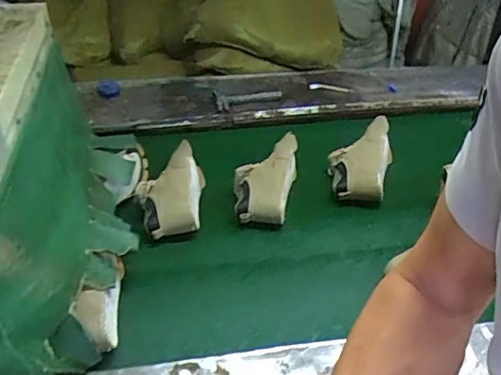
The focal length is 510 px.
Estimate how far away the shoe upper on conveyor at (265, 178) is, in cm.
124.2
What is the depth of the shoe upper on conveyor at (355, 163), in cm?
130.1
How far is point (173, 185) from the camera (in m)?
1.179
